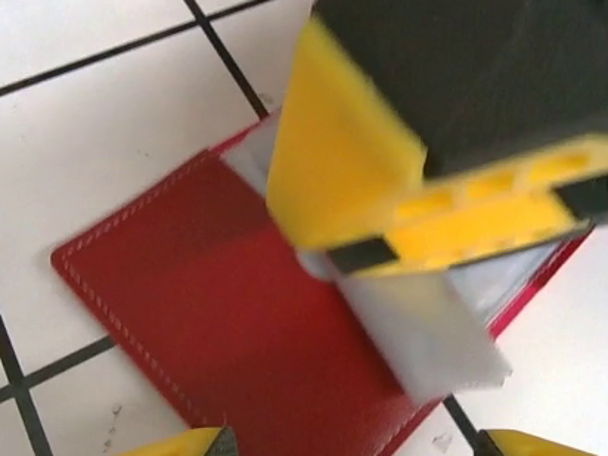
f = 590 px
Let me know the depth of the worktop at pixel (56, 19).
22.2 centimeters
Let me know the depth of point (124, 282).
17.2 centimeters
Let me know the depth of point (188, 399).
15.7 centimeters
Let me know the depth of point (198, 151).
19.6 centimeters
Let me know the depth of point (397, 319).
15.6 centimeters
